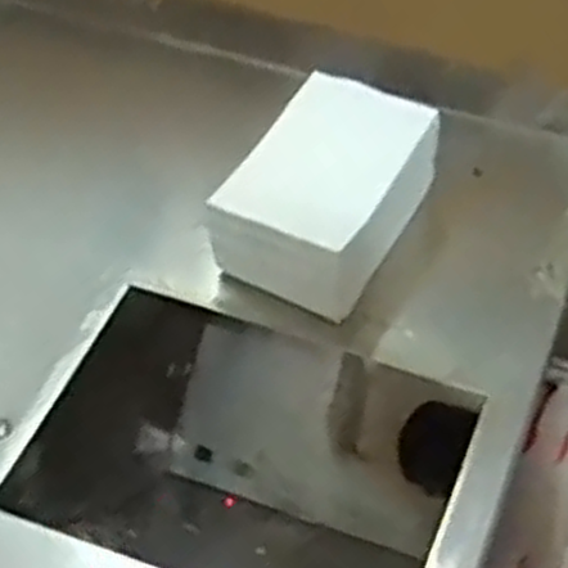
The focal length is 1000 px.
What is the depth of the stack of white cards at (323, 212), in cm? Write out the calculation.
Opposite edges: (387, 93), (259, 290)
Real size ≈ 11.0 cm
Size in the image = √((387 - 259)² + (290 - 93)²) = 235 px
Depth = focal length × real size / size in the image = 1000 × 11.0 / 235 = 46.8 cm
